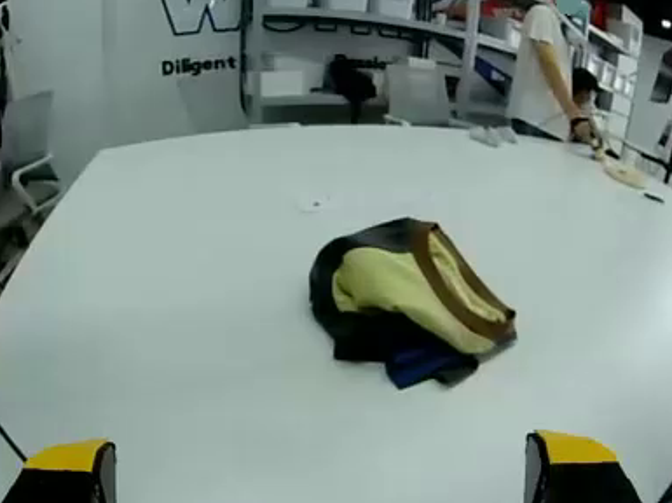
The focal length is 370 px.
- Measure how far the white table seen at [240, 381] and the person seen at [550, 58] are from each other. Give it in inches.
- 67.8 in
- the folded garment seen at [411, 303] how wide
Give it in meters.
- 0.174 m
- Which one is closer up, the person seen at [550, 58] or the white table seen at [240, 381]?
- the white table
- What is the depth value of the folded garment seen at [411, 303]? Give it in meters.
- 0.301 m
